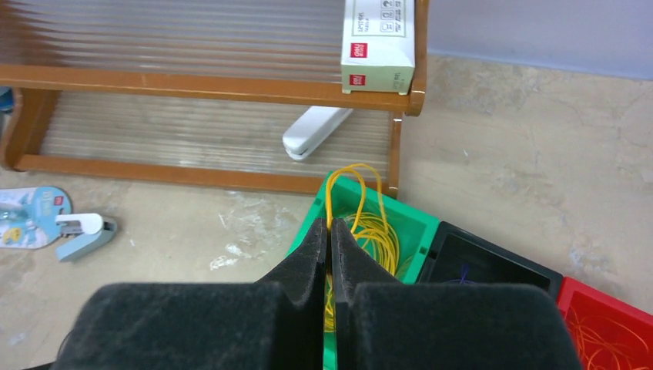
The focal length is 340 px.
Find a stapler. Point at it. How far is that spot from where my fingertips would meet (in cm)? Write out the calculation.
Where the fingertips would meet: at (329, 224), depth: about 15.0 cm
Stapler: at (92, 229), depth: about 38.9 cm
Ahead = object depth - fingertip depth = 38.9 - 15.0 = 23.9 cm
Right of the fingertips: about -28.2 cm
Down from the fingertips: about 3.0 cm
Straight-line distance = sqrt(ahead^2 + right^2 + down^2) = sqrt(23.9^2 + (-28.2)^2 + 3.0^2) = 37.1 cm
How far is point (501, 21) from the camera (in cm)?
41.0
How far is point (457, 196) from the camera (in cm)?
41.2
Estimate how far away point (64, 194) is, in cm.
42.8
